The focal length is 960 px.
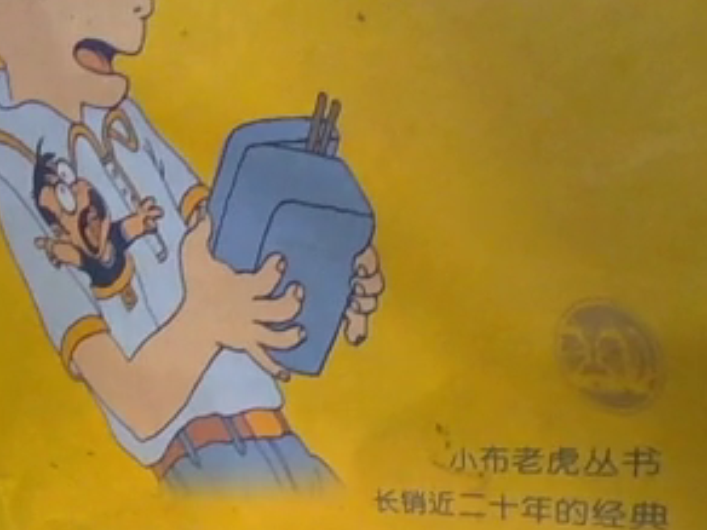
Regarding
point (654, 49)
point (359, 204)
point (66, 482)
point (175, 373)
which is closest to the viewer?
point (654, 49)

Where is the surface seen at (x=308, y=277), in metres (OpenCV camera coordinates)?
(-0.005, 0.001, 0.102)

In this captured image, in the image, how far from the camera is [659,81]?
74 mm

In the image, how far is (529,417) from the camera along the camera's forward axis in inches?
3.52

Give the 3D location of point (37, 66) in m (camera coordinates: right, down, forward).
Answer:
(-0.039, -0.024, 0.121)

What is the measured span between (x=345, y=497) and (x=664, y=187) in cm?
5.3

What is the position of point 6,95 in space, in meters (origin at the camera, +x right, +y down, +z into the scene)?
(-0.045, -0.022, 0.127)

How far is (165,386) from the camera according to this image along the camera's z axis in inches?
4.88

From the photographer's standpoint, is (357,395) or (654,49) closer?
(654,49)

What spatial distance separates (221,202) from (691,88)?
0.053 m

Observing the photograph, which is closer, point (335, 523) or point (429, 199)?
point (429, 199)

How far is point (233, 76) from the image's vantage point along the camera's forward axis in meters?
0.100

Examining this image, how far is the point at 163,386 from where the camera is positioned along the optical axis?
0.408 feet

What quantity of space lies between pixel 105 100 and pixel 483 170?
5.1 centimetres

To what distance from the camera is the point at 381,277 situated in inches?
3.76

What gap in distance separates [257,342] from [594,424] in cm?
4.1

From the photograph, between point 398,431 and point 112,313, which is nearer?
point 398,431

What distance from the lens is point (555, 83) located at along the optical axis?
79 millimetres

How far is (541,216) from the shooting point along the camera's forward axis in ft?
0.272

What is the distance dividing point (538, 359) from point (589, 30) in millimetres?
30

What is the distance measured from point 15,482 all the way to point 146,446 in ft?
0.124

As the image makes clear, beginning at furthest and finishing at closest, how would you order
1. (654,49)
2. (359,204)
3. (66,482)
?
(66,482) → (359,204) → (654,49)

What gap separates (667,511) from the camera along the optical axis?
3.28 inches
